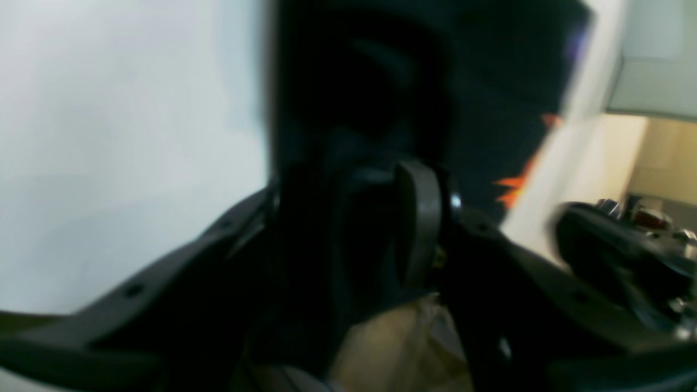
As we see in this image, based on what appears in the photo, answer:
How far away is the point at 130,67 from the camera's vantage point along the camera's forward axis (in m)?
0.09

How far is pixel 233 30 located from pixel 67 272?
0.10m

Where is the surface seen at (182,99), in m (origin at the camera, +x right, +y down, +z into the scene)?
(-0.059, -0.034, 0.101)

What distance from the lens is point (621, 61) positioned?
0.49 meters

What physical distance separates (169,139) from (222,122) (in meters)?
0.02

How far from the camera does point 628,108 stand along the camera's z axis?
1.638ft

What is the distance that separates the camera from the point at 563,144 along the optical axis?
1.401 ft

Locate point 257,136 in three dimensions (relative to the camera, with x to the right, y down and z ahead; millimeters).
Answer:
(-41, -26, 124)

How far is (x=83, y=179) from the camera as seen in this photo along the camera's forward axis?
9.1 cm

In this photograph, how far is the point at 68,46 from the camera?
8.0 cm

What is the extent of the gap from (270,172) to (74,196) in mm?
66

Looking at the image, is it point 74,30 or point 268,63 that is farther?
point 268,63

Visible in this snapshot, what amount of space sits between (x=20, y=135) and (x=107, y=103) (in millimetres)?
22

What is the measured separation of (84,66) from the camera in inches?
3.26

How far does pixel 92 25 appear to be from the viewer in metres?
0.08

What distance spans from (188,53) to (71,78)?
3.3 cm

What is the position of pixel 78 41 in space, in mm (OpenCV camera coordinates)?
(-77, -44, 81)

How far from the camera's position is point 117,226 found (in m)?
0.10

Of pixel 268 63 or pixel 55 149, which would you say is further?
pixel 268 63

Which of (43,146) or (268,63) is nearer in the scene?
(43,146)
